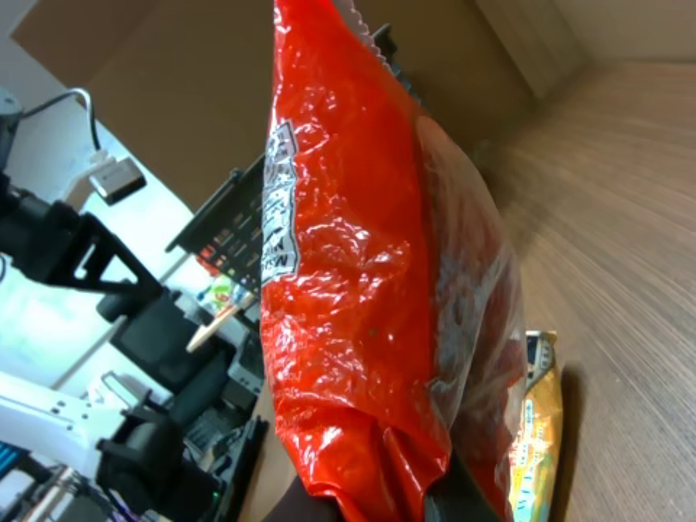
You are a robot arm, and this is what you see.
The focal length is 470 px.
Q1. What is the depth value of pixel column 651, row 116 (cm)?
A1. 49.9

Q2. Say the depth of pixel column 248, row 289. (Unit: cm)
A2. 69.0

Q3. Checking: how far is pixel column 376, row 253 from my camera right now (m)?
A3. 0.076

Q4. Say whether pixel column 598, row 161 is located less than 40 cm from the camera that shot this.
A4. No.

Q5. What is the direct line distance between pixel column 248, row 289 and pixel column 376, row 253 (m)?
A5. 0.632

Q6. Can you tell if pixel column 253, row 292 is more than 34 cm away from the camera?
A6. Yes.

